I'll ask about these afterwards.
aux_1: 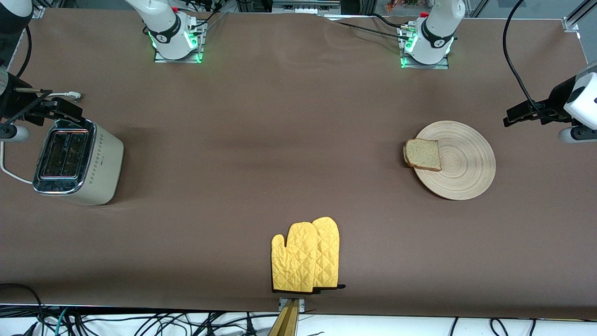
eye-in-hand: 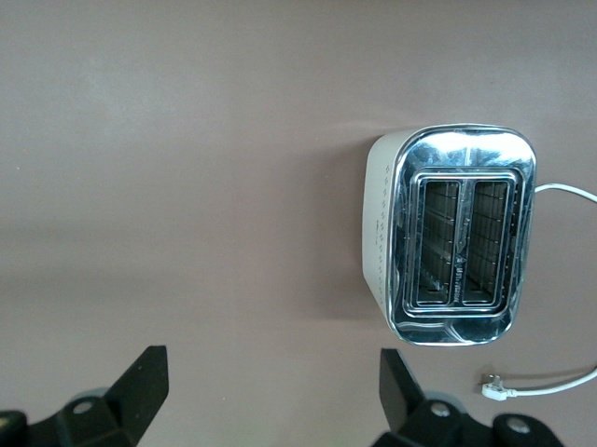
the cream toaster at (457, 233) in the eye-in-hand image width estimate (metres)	0.15
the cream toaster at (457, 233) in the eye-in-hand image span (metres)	0.25
